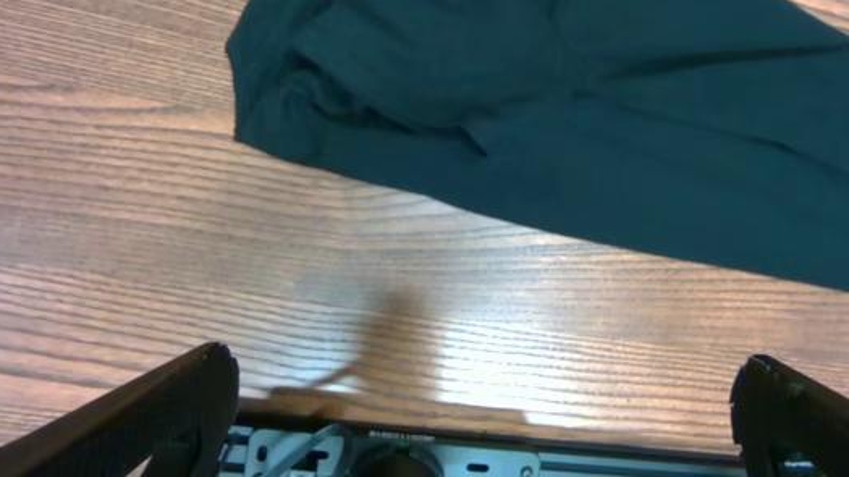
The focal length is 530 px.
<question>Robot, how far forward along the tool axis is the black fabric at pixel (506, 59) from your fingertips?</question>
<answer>30 centimetres</answer>
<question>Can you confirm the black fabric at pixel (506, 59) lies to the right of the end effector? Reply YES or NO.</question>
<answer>YES</answer>
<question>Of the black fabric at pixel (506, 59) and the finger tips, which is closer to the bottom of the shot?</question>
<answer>the finger tips</answer>
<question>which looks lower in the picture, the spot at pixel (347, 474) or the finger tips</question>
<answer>the spot at pixel (347, 474)</answer>
